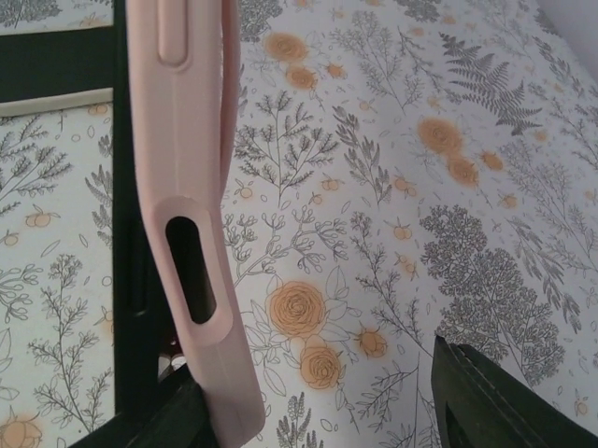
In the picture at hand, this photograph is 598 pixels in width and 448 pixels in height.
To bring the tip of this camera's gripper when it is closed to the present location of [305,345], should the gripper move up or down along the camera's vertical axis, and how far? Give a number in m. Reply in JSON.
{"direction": "down", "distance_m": 0.045}

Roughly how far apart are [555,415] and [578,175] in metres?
0.418

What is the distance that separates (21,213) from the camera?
0.273 metres

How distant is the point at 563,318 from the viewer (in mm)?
303

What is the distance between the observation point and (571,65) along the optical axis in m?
0.477

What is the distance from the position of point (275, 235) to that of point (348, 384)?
0.114 meters

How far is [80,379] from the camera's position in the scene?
23.3cm

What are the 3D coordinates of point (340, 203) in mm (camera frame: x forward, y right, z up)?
(319, 34, 17)

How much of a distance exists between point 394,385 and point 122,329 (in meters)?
0.224

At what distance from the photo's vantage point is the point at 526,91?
0.433m

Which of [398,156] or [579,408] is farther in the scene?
[398,156]

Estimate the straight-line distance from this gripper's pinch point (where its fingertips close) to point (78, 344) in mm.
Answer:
204

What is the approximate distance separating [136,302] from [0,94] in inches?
12.01

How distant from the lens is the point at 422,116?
38.3cm

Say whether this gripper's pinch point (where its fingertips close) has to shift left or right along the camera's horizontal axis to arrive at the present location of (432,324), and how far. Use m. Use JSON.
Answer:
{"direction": "right", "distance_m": 0.087}

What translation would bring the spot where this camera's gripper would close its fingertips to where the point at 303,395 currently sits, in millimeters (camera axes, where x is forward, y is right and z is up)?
(153, -7, -71)

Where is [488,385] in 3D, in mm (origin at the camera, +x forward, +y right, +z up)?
(69, 34, -29)

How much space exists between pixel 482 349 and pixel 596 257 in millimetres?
160

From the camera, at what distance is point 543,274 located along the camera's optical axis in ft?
1.049

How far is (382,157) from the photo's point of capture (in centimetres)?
35.0

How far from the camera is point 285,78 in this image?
1.227ft

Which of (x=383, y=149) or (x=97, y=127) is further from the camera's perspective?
(x=383, y=149)

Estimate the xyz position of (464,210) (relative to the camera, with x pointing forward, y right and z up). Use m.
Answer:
(0.338, 0.144, 0.012)

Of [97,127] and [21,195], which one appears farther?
[97,127]

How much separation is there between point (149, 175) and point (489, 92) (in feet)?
1.462

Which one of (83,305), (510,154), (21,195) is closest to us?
(83,305)

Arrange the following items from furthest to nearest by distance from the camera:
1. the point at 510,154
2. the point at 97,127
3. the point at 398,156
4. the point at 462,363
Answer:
the point at 510,154
the point at 398,156
the point at 97,127
the point at 462,363
